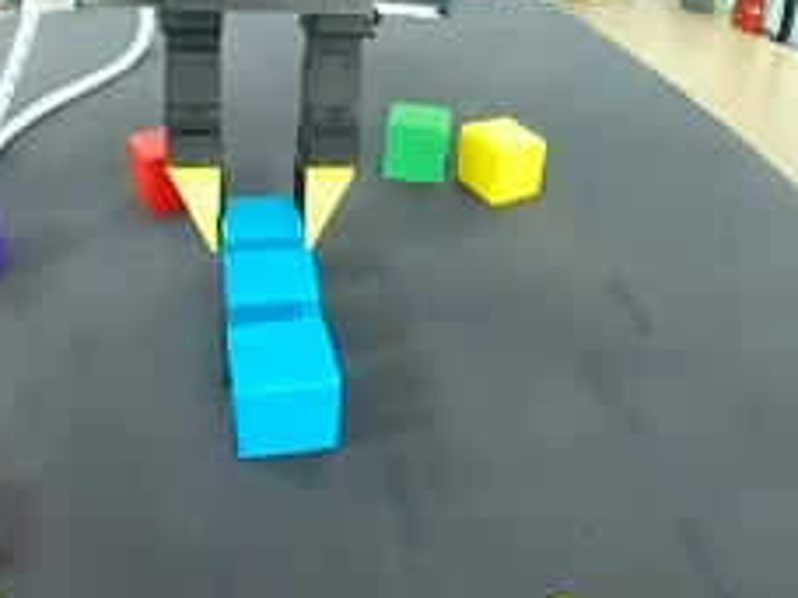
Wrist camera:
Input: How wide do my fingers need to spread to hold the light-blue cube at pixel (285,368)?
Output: 31 mm.
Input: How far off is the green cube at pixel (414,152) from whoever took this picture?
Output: 350 mm.
